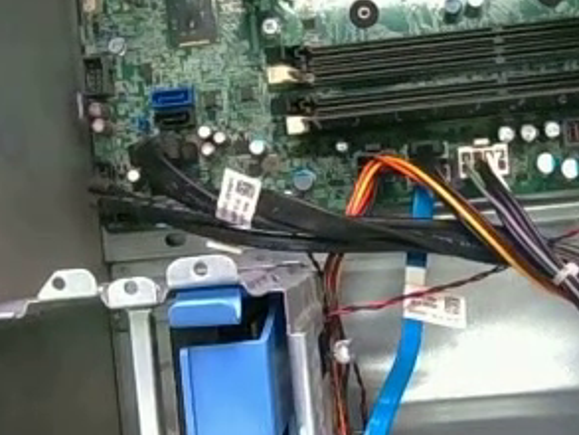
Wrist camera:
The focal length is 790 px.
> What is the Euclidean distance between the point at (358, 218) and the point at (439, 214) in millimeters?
Roughly 38 mm
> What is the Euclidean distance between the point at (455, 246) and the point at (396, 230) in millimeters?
Roughly 22 mm
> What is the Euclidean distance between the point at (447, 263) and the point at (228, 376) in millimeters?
Roughly 121 mm
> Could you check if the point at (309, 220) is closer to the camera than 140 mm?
No
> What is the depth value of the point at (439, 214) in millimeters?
Roughly 285 mm
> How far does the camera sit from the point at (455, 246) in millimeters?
Roughly 270 mm
